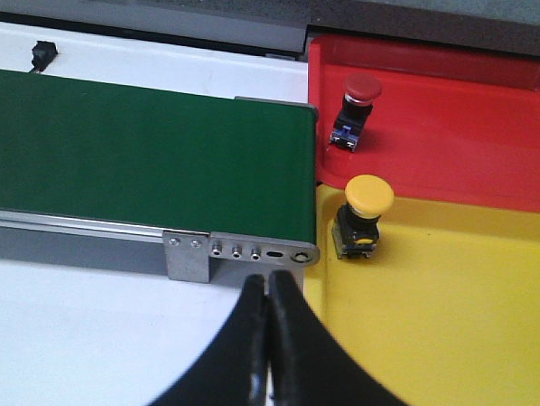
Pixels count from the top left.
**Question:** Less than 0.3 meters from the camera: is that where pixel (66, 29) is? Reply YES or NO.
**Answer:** NO.

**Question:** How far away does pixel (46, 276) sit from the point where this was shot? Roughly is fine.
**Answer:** 0.36 meters.

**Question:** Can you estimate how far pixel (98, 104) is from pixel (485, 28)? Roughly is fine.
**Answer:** 0.43 meters.

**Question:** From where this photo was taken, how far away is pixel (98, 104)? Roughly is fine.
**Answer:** 0.39 meters.

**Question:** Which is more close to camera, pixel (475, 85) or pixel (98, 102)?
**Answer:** Pixel (98, 102).

